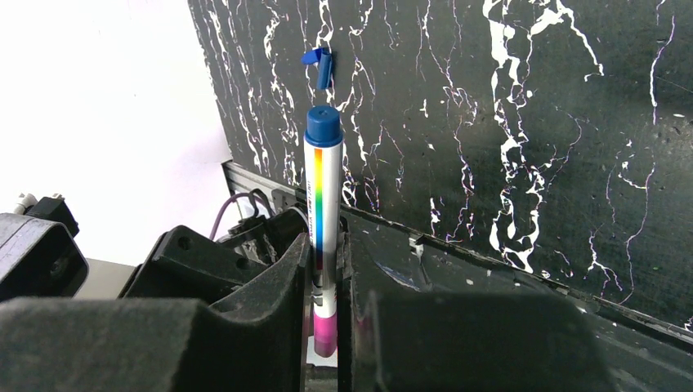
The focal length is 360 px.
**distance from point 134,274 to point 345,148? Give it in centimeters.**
28.3 cm

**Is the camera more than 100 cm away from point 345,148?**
no

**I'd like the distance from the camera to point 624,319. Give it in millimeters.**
250 mm

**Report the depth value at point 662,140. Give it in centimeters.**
19.6 cm

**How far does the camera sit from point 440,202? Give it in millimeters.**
340 mm

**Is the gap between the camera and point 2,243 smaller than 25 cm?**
yes

